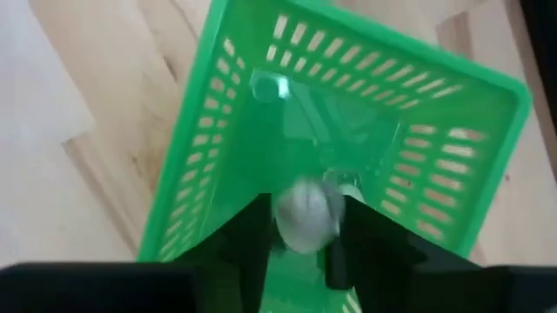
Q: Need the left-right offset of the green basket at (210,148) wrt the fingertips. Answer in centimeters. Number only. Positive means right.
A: -4.0
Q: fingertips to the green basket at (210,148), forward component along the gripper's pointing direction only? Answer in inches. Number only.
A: 0.7
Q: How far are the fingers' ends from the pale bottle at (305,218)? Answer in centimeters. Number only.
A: 1.2
